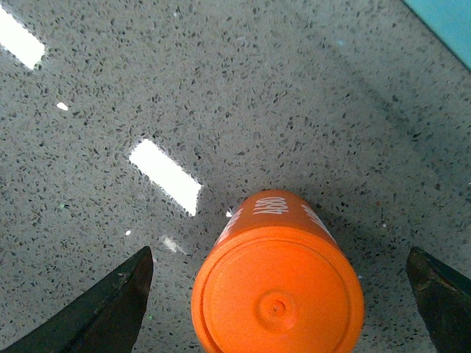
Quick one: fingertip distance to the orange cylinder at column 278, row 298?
That's about 2.3 cm.
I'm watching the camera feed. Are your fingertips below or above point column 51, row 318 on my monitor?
The fingertips appear above point column 51, row 318 in the 2D image.
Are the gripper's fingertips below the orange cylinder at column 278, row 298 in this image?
No.
